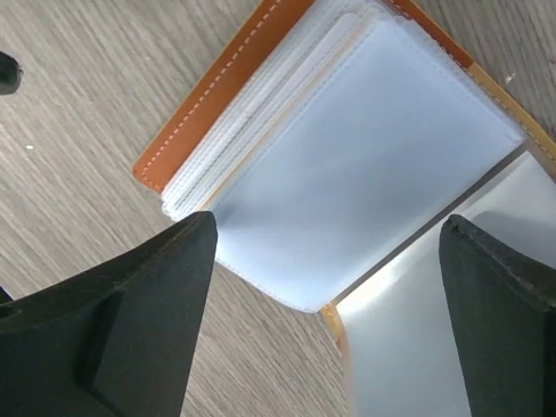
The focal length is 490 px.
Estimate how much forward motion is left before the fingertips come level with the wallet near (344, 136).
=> About 1.2 cm
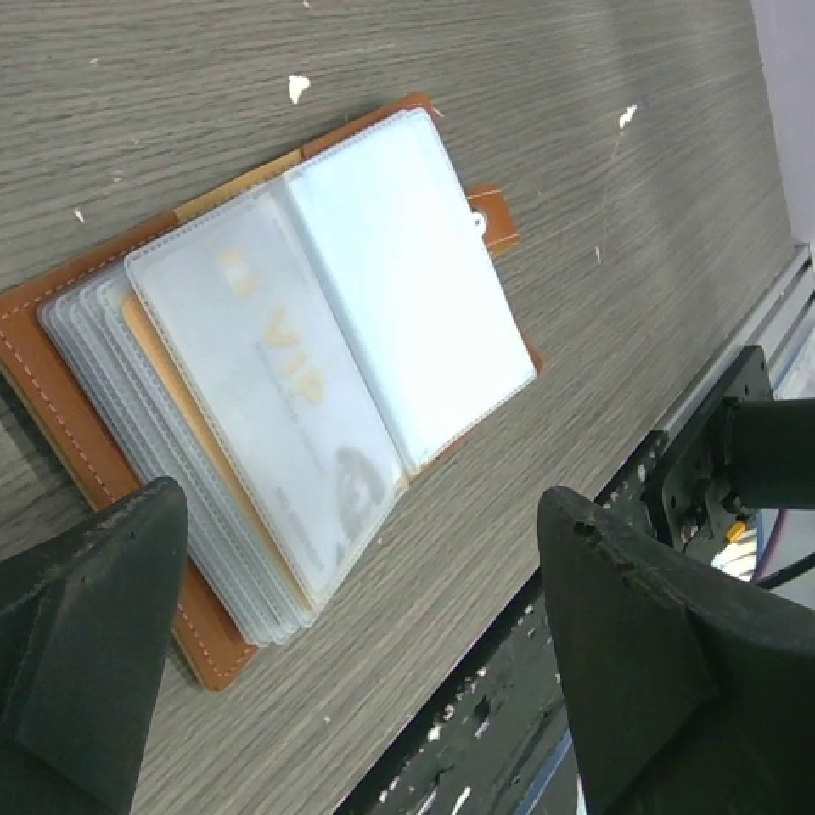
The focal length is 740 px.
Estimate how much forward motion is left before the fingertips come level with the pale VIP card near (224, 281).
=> About 4.7 cm
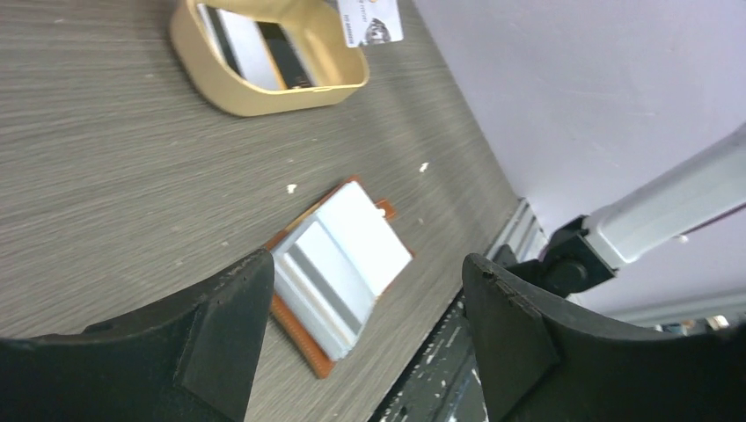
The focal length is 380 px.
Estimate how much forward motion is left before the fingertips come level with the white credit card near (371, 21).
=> About 26.7 cm
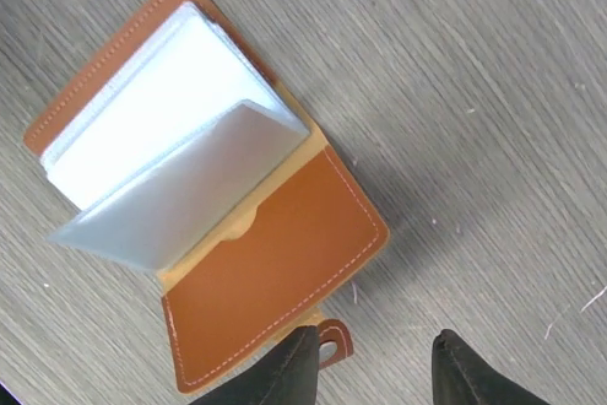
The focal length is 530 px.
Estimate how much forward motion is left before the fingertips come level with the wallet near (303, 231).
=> About 6.6 cm
